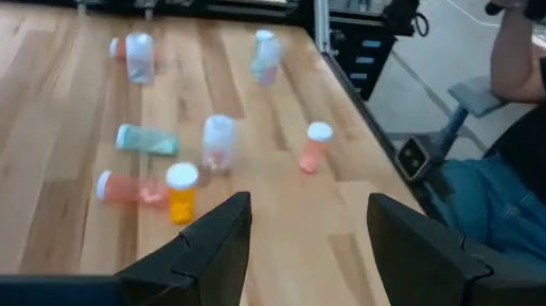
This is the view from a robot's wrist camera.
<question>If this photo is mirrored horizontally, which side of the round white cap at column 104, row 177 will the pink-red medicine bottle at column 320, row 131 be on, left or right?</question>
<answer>left</answer>
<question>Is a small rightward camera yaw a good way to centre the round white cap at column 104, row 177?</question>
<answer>no</answer>
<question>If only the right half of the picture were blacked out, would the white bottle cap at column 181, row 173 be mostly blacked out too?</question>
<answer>no</answer>
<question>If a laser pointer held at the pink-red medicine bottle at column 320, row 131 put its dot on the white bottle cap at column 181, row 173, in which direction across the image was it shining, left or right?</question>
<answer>left</answer>
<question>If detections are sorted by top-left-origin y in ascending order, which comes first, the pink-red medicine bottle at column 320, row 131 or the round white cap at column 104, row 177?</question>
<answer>the pink-red medicine bottle</answer>
